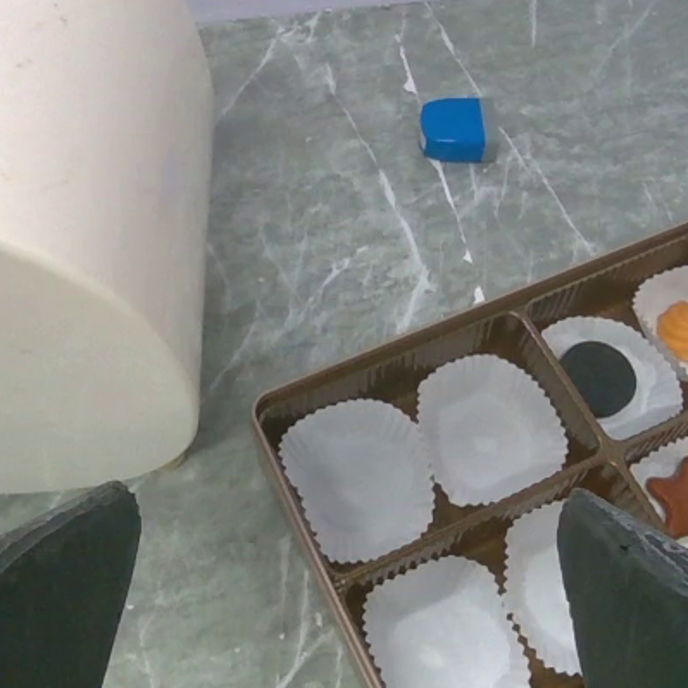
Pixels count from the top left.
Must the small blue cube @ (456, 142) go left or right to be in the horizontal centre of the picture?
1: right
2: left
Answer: 2
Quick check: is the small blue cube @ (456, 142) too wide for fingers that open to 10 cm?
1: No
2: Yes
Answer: 1
